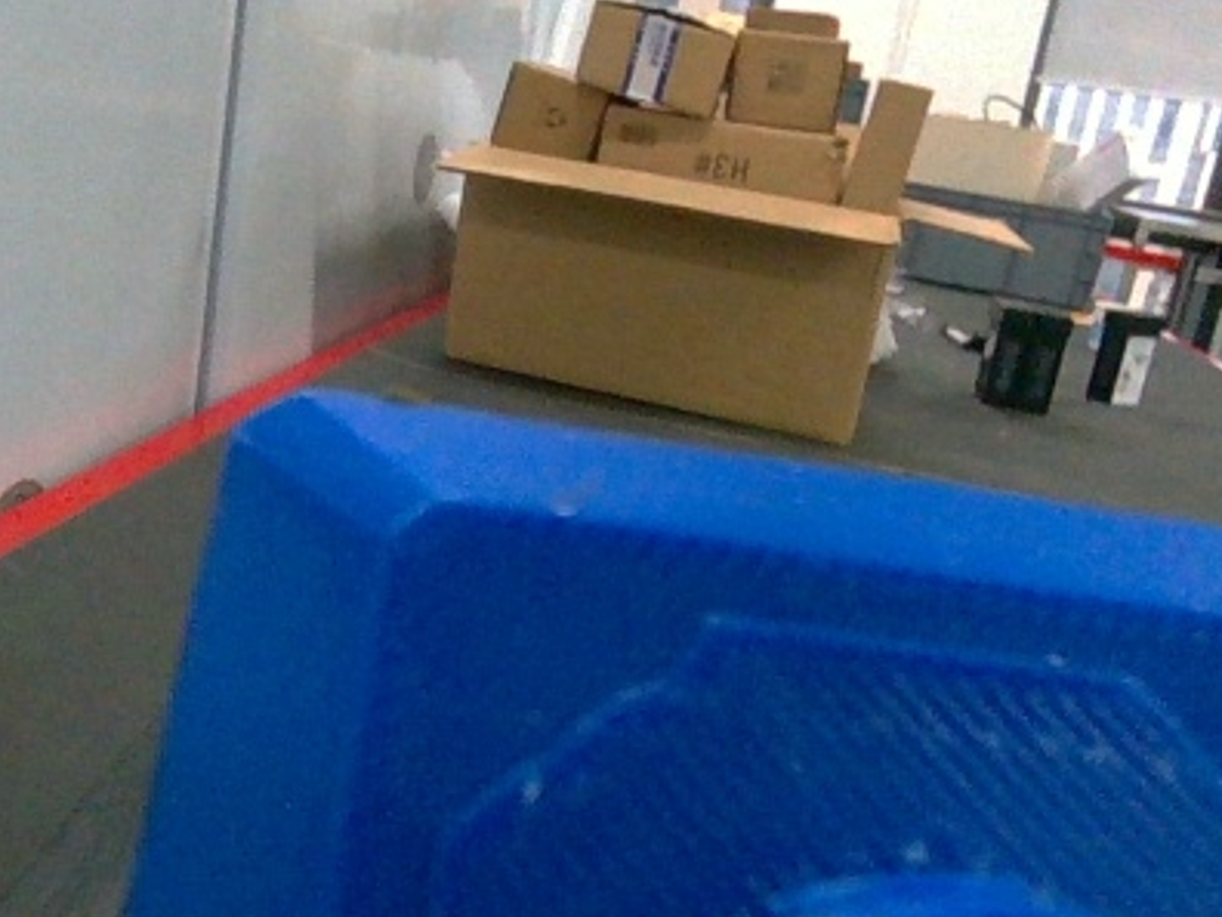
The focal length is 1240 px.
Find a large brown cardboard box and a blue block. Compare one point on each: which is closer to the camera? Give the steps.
Large brown cardboard box: at (652, 57), depth ≈ 137.8 cm
Blue block: at (445, 591), depth ≈ 6.9 cm
Compare the depths: 6.9 < 137.8
Closer to the camera: blue block
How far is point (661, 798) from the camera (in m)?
0.070
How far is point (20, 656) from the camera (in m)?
0.697
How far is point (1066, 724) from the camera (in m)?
0.074
